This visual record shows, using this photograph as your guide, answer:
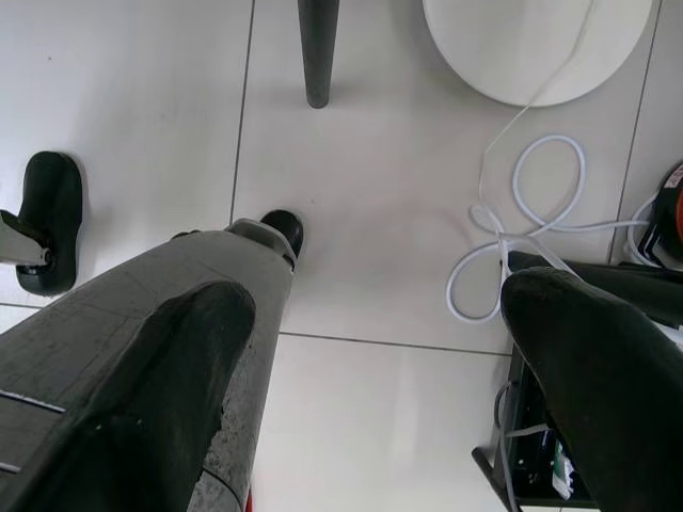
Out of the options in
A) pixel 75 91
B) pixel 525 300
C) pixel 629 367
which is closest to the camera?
pixel 629 367

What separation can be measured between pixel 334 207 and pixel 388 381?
0.27 m

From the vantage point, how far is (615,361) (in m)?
0.07

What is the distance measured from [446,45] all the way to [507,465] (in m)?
0.56

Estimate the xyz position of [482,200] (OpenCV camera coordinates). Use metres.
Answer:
(0.208, -0.075, 0.627)

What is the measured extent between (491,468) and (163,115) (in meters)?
0.69

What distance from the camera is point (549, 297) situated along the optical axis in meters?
0.09

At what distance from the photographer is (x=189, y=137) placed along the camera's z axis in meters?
0.58

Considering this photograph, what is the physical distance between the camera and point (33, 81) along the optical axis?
1.862 feet

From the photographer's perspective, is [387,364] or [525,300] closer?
[525,300]

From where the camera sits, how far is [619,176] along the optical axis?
0.64 meters

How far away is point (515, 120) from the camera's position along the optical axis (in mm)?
618

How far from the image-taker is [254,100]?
1.917ft

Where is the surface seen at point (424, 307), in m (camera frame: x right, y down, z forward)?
(0.123, 0.082, 0.634)

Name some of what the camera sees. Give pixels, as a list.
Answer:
- looped white cable [535,212]
- dark counter leg [318,47]

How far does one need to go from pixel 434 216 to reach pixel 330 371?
0.904ft

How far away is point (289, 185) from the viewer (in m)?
0.60

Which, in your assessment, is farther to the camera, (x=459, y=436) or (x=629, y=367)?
(x=459, y=436)
